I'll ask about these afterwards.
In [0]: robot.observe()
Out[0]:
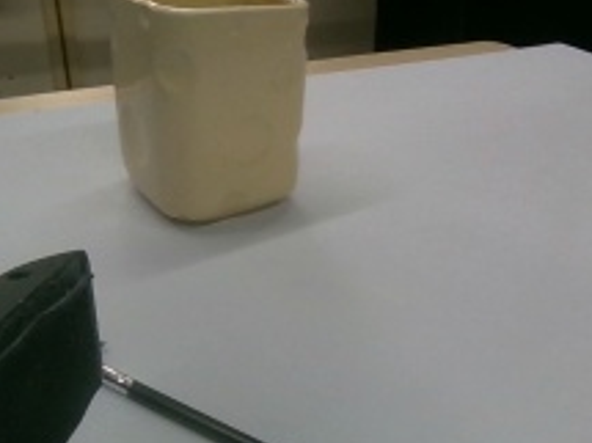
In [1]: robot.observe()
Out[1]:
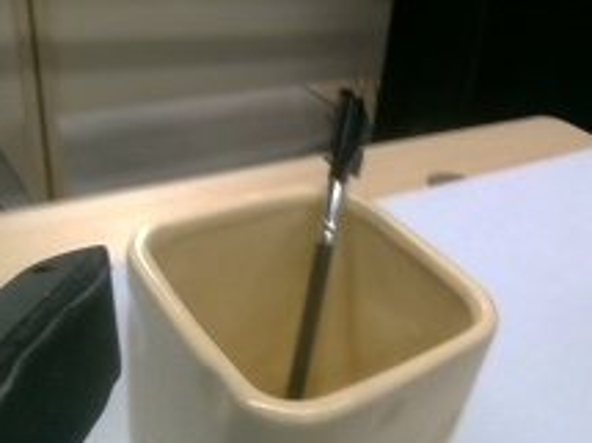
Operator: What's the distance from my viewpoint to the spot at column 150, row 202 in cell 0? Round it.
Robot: 13 in.
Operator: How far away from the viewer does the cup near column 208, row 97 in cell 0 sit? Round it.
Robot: 11 in.
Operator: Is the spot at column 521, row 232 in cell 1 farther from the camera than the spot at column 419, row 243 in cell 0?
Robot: Yes.
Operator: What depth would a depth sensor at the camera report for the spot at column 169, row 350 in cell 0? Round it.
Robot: 9 in.
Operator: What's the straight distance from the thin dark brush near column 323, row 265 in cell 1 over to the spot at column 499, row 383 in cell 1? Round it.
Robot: 6 in.
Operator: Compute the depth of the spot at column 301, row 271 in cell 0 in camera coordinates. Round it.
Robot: 11 in.
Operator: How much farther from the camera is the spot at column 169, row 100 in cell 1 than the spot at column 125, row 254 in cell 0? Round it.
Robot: 51 in.
